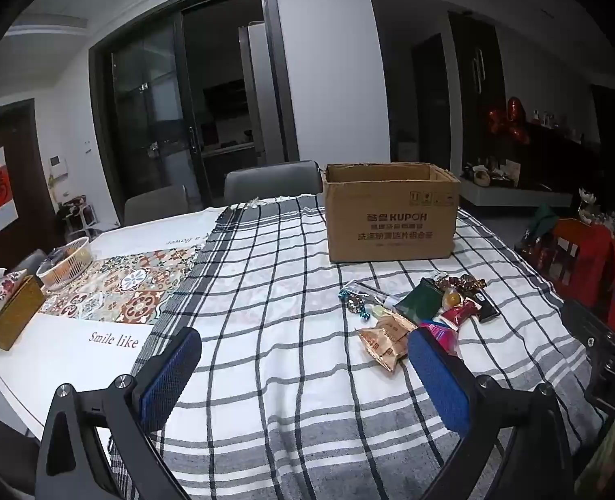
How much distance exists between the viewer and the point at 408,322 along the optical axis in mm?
284

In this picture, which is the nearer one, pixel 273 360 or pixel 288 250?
pixel 273 360

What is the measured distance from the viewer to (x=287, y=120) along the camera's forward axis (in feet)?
4.537

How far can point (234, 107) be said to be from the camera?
3.180 metres

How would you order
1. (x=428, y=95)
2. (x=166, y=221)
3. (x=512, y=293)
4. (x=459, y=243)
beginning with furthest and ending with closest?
1. (x=428, y=95)
2. (x=166, y=221)
3. (x=459, y=243)
4. (x=512, y=293)

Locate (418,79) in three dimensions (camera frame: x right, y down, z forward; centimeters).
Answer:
(154.4, -238.7, 262.1)

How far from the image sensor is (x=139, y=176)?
160.2cm

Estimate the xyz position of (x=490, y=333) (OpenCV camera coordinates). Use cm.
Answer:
(24.7, 10.9, 25.5)

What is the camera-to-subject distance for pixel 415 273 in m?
0.394

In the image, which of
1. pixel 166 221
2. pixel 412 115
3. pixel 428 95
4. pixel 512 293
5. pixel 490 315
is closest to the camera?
pixel 490 315

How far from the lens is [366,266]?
1.416 feet

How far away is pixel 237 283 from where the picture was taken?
1.411 ft

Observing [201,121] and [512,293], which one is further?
[201,121]

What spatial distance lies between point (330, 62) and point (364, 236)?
135.2 centimetres

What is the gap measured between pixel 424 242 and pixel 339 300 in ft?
0.612

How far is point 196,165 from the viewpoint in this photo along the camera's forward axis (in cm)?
159.2

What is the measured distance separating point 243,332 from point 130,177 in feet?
6.515

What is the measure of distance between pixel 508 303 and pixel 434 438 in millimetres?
251

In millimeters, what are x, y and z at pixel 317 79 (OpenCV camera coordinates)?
(63, -1026, 1248)

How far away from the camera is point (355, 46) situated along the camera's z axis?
1.126 m

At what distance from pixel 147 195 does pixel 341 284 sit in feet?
3.065

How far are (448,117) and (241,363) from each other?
306.0 cm

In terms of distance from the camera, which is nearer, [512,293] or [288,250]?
[512,293]
